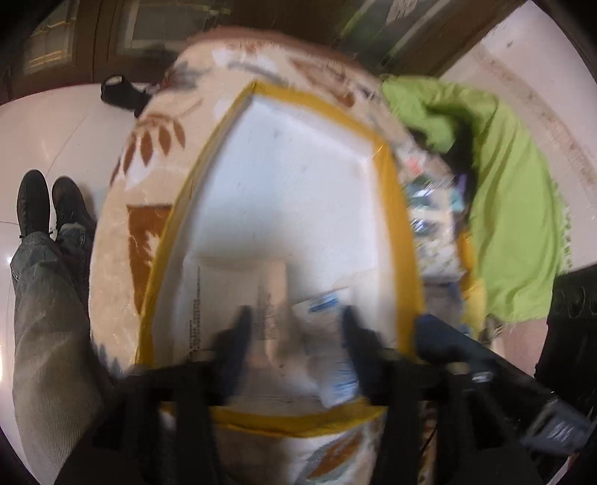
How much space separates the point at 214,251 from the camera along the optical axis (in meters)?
0.15

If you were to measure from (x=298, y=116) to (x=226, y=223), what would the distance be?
6.83 inches

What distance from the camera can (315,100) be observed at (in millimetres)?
227

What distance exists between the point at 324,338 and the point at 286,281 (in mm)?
48

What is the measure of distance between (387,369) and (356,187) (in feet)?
0.74

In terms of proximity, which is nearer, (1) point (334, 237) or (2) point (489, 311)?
(1) point (334, 237)

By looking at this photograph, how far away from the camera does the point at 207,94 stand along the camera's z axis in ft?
0.69

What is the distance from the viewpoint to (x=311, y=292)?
0.18 metres

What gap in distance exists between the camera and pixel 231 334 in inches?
3.74

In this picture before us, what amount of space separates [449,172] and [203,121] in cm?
50.3

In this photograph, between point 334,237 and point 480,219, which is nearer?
point 334,237

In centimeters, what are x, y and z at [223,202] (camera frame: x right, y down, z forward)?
(-5.6, -3.6, 16.6)

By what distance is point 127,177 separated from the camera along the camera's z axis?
0.493 ft

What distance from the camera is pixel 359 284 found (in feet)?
0.67

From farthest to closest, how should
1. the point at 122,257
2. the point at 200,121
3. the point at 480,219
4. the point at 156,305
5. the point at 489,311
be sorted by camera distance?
the point at 480,219 > the point at 489,311 > the point at 200,121 > the point at 122,257 > the point at 156,305

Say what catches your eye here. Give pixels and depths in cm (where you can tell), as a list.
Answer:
- plain white packet [261, 310]: 14.5 cm
- white foam box [284, 179]: 20.7 cm
- green cloth [511, 179]

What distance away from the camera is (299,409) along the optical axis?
117 mm

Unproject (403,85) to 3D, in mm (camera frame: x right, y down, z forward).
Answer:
(309, -479, 485)
